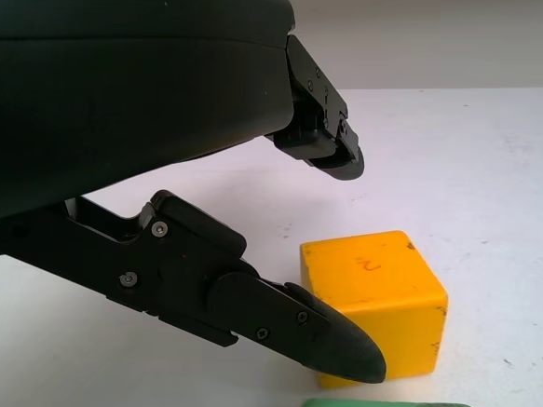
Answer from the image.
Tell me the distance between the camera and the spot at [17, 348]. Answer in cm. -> 19.3 centimeters or so.
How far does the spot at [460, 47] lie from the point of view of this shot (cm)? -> Somewhere near 42.8 centimeters.
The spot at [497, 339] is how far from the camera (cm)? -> Estimated at 17.4 centimeters.
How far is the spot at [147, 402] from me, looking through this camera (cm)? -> Estimated at 16.1 centimeters.
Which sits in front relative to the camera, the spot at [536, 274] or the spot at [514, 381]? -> Looks like the spot at [514, 381].
